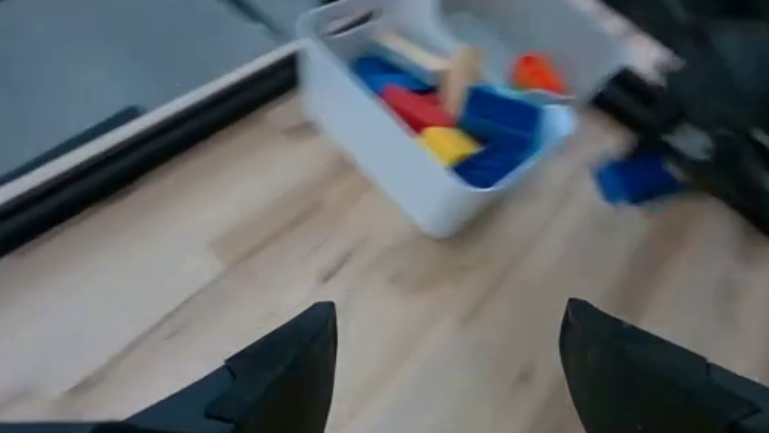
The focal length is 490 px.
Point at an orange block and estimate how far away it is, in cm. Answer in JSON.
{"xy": [536, 76], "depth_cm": 48.9}
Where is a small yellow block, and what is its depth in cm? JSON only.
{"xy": [451, 145], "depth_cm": 35.3}
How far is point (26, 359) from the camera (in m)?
0.274
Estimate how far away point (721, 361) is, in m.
0.407
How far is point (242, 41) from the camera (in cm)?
162.8
